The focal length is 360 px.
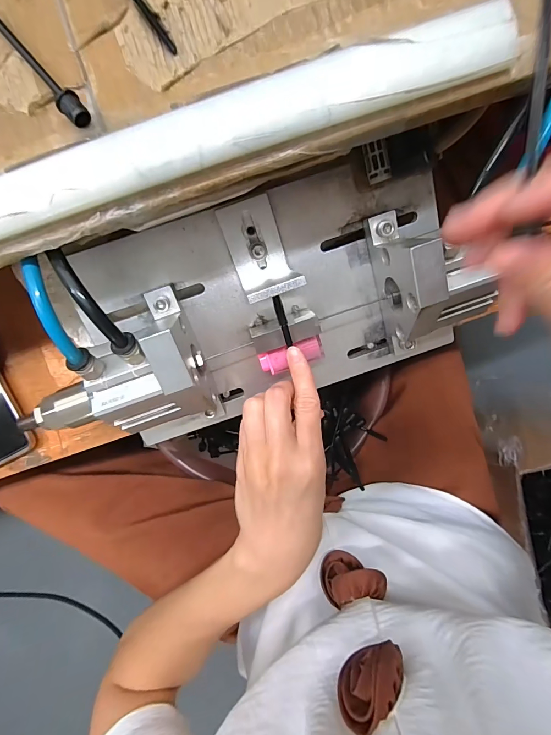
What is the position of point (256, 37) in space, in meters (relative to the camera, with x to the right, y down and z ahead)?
(-0.009, -0.156, 0.169)

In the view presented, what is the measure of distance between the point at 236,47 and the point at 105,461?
430 mm

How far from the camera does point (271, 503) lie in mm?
224

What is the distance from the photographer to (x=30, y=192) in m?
0.163

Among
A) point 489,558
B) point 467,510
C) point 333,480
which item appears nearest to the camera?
point 489,558

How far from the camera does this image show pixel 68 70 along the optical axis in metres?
0.171

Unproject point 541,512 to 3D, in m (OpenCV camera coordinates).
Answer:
(0.518, 0.283, 0.698)

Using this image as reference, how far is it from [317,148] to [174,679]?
39.1 centimetres

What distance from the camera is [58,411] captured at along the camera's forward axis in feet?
0.793

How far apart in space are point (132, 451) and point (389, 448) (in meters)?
0.339

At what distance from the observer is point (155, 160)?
16.1cm

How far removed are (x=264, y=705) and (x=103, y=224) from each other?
0.299 meters

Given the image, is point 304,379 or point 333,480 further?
point 333,480

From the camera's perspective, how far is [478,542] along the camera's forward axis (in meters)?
0.371

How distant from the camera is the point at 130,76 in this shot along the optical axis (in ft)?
0.562

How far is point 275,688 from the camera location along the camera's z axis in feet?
0.768

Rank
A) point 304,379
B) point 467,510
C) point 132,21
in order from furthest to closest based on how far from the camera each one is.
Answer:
point 467,510 → point 304,379 → point 132,21

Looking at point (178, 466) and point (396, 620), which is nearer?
point (396, 620)

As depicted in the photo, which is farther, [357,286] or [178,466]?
[178,466]

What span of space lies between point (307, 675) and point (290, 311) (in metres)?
0.253

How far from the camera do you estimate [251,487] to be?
0.237 metres

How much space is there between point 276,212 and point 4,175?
15.6cm

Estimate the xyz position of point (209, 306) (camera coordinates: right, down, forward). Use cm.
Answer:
(-5.0, -4.6, 27.1)
